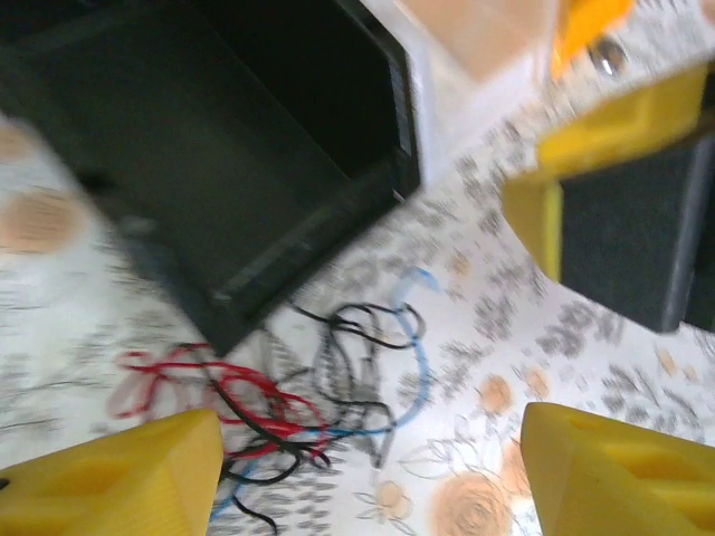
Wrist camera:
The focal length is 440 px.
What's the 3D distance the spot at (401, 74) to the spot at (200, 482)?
149 mm or so.
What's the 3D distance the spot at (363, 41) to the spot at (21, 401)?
186 mm or so.
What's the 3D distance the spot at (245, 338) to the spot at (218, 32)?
168 mm or so.
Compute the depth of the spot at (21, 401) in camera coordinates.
Maybe 160 mm.
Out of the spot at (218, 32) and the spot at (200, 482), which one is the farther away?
My answer is the spot at (218, 32).
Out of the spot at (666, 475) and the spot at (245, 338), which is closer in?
The spot at (666, 475), by the look of it.
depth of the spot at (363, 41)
164 mm from the camera.
